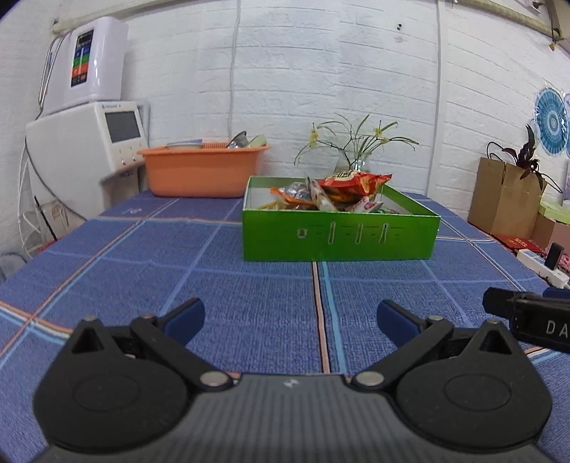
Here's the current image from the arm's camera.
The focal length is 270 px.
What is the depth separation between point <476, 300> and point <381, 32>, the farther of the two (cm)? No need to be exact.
about 34 centimeters
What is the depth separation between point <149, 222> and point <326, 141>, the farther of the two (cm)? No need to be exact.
about 31 centimeters
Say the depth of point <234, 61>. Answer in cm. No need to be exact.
about 66 centimeters
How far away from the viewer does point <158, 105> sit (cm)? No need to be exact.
about 70 centimeters
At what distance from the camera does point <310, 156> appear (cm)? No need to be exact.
about 78 centimeters
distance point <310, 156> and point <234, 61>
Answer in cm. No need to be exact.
about 38 centimeters
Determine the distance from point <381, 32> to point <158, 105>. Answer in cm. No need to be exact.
about 75 centimeters
